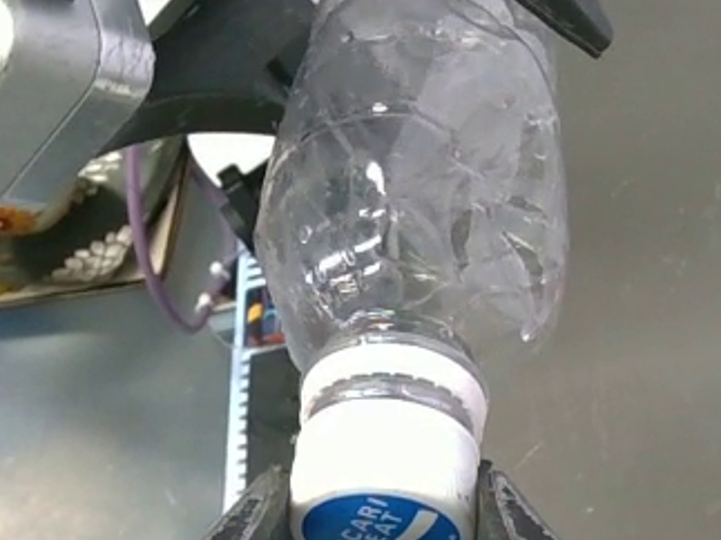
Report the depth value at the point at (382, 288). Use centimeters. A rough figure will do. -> 15 cm
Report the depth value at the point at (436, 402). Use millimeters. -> 135 mm
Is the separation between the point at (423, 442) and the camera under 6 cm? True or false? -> False
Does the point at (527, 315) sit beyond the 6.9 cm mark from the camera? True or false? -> True
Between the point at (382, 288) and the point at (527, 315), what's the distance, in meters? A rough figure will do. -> 0.03 m
